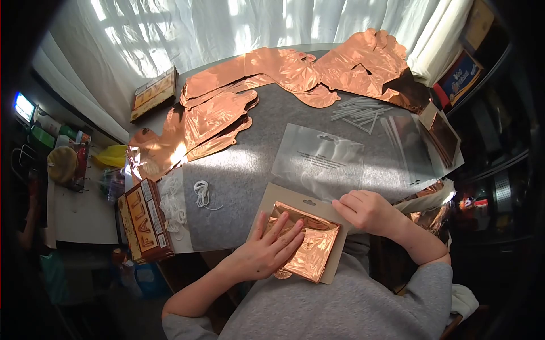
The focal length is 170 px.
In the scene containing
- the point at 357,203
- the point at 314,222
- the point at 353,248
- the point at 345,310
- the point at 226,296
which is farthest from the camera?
the point at 226,296

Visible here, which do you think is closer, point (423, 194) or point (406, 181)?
point (406, 181)

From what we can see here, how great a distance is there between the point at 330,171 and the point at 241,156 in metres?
0.207

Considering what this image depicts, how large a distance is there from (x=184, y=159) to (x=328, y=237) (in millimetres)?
386

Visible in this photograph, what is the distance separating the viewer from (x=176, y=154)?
0.407 meters

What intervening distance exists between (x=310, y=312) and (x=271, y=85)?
0.536m

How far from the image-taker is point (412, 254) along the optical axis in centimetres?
26.0

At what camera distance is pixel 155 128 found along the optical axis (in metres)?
0.445

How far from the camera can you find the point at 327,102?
0.432 m

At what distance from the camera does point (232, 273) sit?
27.6cm

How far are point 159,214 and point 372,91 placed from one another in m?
0.689

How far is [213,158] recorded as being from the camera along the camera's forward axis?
0.397 meters

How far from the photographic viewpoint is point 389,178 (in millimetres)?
369

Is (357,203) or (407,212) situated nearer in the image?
(357,203)

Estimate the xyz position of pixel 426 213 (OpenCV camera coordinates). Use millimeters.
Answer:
(676, 207, 549)

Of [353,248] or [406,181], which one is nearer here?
[406,181]

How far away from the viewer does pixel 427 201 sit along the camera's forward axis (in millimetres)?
563

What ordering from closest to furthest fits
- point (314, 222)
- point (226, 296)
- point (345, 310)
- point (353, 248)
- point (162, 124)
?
point (345, 310)
point (314, 222)
point (162, 124)
point (353, 248)
point (226, 296)

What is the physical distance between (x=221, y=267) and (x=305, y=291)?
0.165 meters

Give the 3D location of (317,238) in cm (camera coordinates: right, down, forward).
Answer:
(7.9, 13.9, 31.6)

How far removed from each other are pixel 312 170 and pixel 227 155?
0.200 meters

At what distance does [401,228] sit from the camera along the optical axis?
0.851 feet

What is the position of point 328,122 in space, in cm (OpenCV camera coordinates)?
(12.8, -11.6, 41.7)
